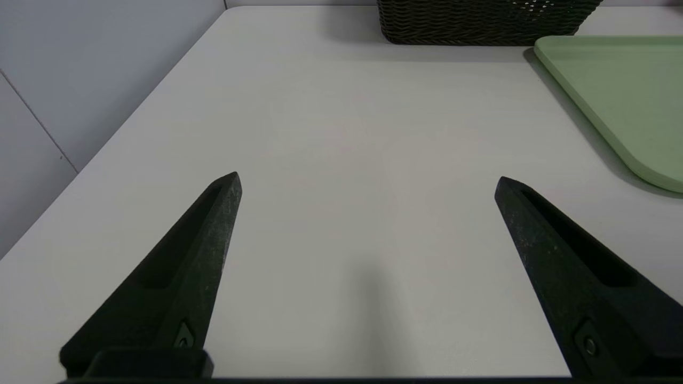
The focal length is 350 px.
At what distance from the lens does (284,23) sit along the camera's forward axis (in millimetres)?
501

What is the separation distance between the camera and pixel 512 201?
111 millimetres

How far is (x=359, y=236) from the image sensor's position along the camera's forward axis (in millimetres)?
220

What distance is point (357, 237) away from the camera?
21.8 cm

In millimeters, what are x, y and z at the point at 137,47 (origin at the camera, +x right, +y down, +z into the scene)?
(-215, -155, 359)

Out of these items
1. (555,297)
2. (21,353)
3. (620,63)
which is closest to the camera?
(555,297)

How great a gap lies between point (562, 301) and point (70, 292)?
9.42 inches

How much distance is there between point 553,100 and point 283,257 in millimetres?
302

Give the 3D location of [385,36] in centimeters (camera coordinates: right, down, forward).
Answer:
(5.8, -20.5, 44.4)

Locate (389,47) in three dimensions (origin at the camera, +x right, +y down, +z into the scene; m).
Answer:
(0.061, -0.184, 0.430)

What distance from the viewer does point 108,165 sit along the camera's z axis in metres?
0.276

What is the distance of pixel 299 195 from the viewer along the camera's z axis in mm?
247

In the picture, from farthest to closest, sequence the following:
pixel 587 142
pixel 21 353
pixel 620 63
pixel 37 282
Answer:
1. pixel 620 63
2. pixel 587 142
3. pixel 37 282
4. pixel 21 353

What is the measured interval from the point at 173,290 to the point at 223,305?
0.411ft

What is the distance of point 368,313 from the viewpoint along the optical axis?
18.2 cm

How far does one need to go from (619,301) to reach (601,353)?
0.039 feet

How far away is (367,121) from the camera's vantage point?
312mm

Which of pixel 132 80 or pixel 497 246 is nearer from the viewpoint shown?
pixel 497 246

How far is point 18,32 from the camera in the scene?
23.7cm

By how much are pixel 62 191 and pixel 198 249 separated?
24.4 centimetres

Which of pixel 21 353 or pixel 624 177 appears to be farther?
pixel 624 177

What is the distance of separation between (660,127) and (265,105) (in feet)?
1.153
